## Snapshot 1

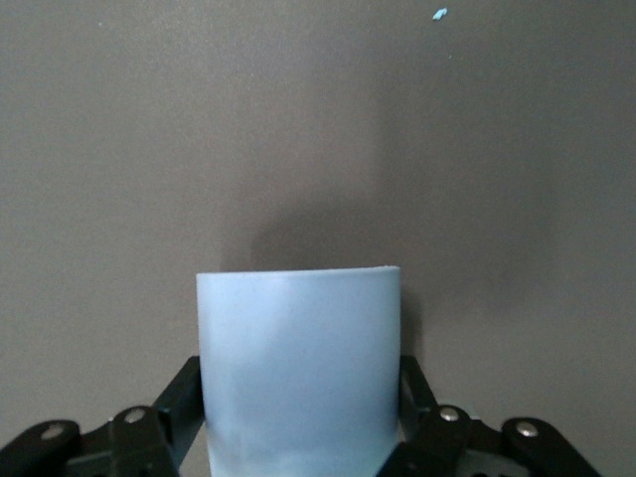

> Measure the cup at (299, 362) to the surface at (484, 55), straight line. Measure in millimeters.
168
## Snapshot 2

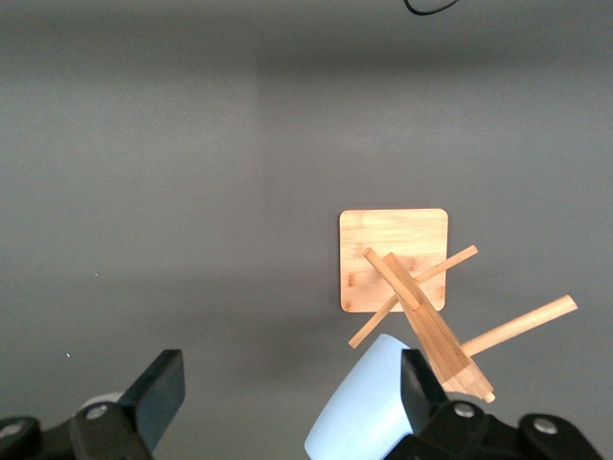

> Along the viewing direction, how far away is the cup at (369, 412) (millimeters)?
263
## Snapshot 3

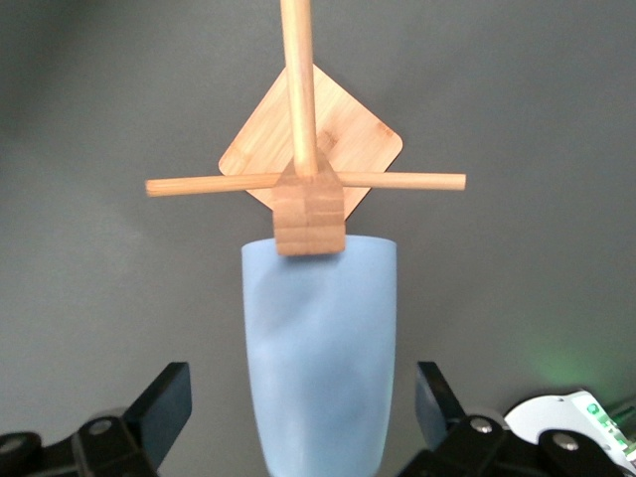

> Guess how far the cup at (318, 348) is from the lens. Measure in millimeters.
157
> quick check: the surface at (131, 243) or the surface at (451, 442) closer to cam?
surface at (451, 442)
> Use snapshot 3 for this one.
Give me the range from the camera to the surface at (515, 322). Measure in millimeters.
537
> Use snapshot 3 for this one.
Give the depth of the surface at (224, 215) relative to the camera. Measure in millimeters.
479
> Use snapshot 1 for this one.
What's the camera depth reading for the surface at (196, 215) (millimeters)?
188
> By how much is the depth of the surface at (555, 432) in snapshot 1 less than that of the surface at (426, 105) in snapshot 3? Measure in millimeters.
357
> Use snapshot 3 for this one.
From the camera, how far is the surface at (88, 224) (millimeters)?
474
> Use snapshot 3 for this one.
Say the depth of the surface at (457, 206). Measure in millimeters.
491
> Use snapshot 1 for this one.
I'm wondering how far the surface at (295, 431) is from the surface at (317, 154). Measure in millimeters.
123
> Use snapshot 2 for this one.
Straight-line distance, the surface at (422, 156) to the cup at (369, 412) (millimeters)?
397
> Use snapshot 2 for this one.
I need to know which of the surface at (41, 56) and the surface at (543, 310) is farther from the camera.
surface at (41, 56)
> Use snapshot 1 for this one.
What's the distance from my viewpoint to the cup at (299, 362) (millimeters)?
108
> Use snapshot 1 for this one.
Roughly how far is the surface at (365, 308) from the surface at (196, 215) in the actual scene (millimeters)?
110
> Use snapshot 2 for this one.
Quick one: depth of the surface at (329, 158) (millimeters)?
558
